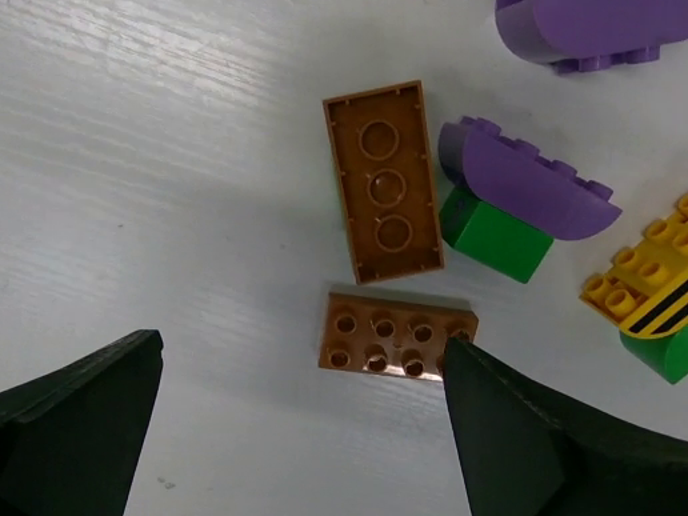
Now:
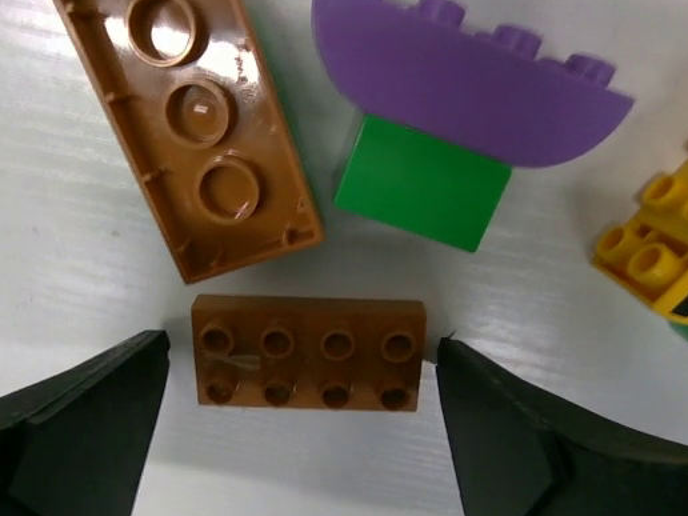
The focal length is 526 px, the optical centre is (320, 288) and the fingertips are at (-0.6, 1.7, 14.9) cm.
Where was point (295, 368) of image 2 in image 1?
[392, 347]
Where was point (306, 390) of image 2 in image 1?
[396, 362]
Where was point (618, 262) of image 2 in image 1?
[598, 298]
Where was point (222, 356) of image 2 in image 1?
[346, 335]
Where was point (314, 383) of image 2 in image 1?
[402, 358]
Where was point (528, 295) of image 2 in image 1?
[539, 314]
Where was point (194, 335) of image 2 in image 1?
[328, 319]
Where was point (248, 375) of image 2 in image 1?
[361, 349]
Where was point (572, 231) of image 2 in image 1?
[572, 276]
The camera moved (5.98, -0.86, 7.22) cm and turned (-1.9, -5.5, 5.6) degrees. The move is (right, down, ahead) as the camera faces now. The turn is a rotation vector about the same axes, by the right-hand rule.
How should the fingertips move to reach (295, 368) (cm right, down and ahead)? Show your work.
Match in image 1: (392, 347)
Lens distortion: small
With the camera's turn undone = (392, 347) rotated by (1.9, 5.5, -5.6) degrees = (449, 320)
Parallax in x = 449 - 295 = 154 px
Pixels from centre = 449 - 320 = 129 px
Depth = (focal length · move right - pixels from centre · move ahead) / parallax = (526 · 5.98 - 129 · 7.22) / 154 = (3145.48 - 931.38) / 154 = 2214.1 / 154 = 14.4 cm
Right of the camera = (x - centre x) · depth / focal length = (295 - 320) · 14.4 / 526 = -0.7 cm
Down from the camera = (y - centre y) · depth / focal length = (368 - 288) · 14.4 / 526 = 2.2 cm
Offset = (right, down, depth) - fingertips = (-0.7, 2.2, 14.4) - (-0.6, 1.7, 14.9) = (-0.1, 0.5, -0.5) cm
Between the fingers? yes
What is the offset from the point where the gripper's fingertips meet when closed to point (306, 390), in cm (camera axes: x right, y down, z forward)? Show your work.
Match in image 1: (396, 362)
Lens distortion: small
With the camera's turn undone = (396, 362) rotated by (1.9, 5.5, -5.6) degrees = (454, 335)
Parallax in x = 454 - 306 = 148 px
Pixels from centre = 454 - 320 = 134 px
Depth = (focal length · move right - pixels from centre · move ahead) / parallax = (526 · 5.98 - 134 · 7.22) / 148 = (3145.48 - 967.48) / 148 = 2178 / 148 = 14.7 cm
Right of the camera = (x - centre x) · depth / focal length = (306 - 320) · 14.7 / 526 = -0.4 cm
Down from the camera = (y - centre y) · depth / focal length = (390 - 288) · 14.7 / 526 = 2.9 cm
Offset = (right, down, depth) - fingertips = (-0.4, 2.9, 14.7) - (-0.6, 1.7, 14.9) = (0.2, 1.2, -0.2) cm
Between the fingers? yes
